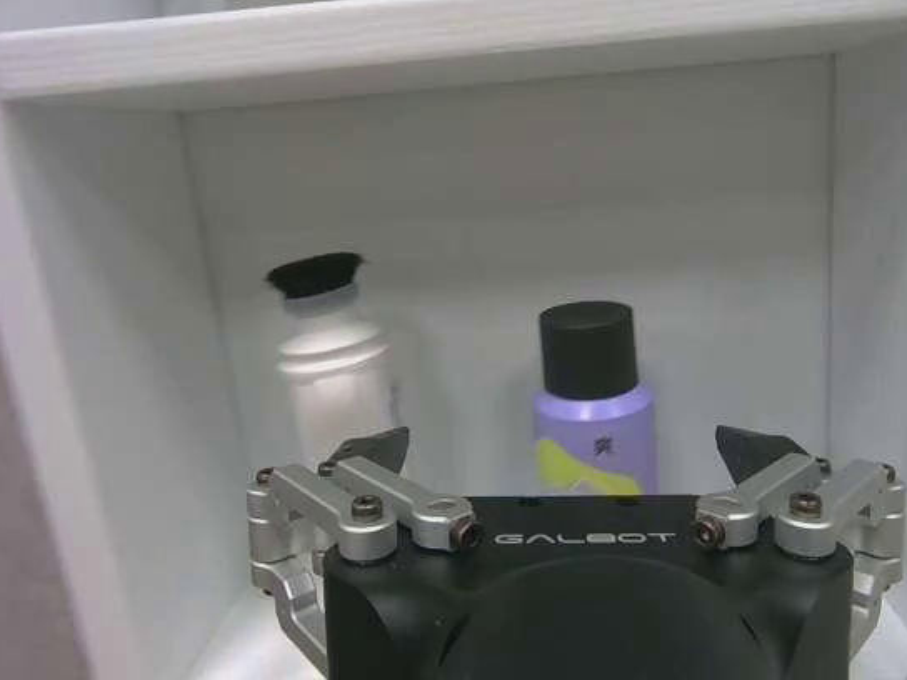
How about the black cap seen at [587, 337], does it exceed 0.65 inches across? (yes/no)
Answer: Yes
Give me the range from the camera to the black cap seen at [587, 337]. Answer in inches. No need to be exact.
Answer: 8
